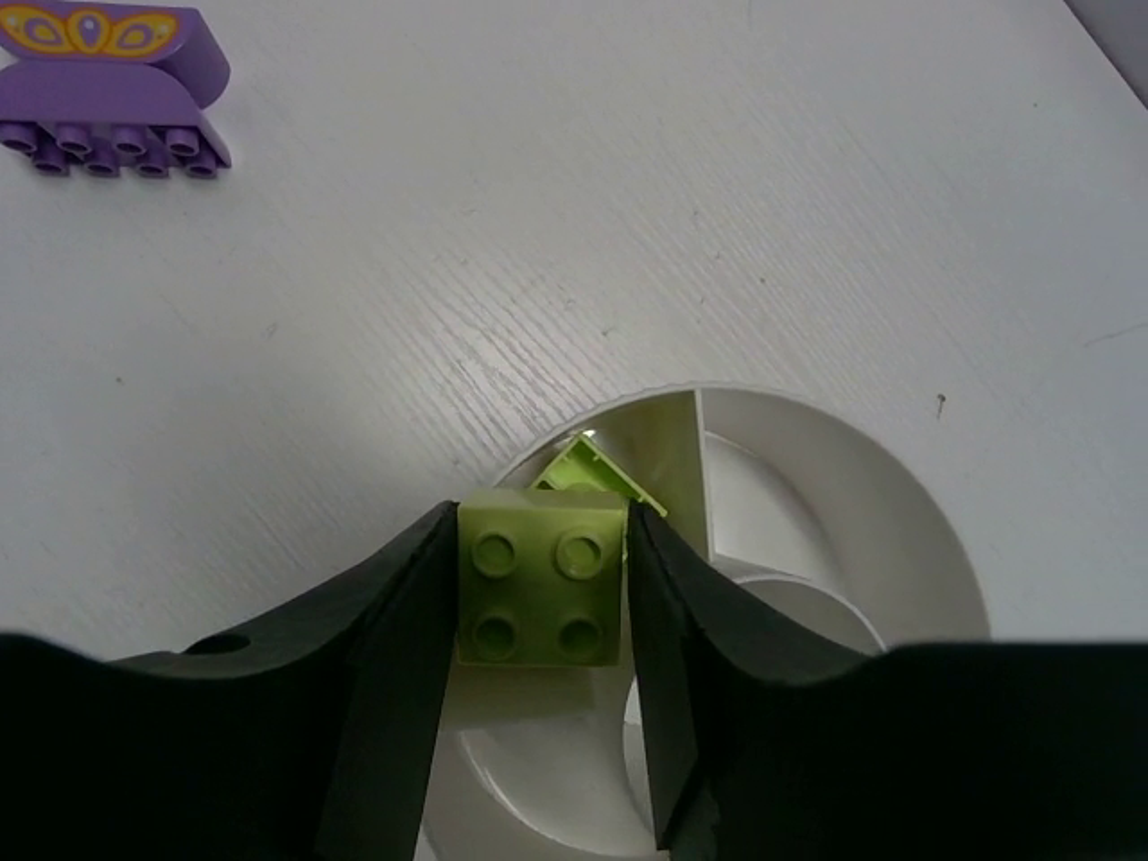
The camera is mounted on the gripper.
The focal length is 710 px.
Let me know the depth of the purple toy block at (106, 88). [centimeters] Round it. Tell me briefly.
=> About 21 centimetres.
